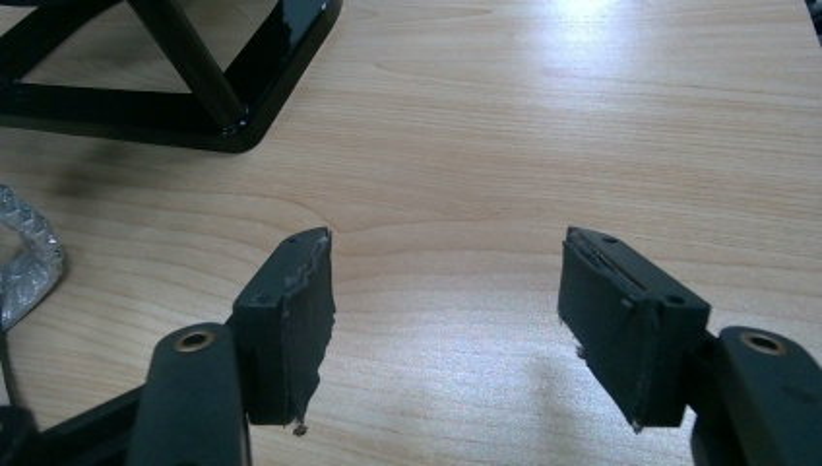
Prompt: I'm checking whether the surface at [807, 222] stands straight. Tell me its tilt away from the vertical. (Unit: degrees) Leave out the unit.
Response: 90

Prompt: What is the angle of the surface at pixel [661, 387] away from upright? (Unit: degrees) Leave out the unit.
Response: 40

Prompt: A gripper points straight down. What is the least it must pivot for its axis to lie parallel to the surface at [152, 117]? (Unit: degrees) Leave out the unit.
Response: 85

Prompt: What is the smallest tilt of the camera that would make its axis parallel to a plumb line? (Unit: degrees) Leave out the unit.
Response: 33

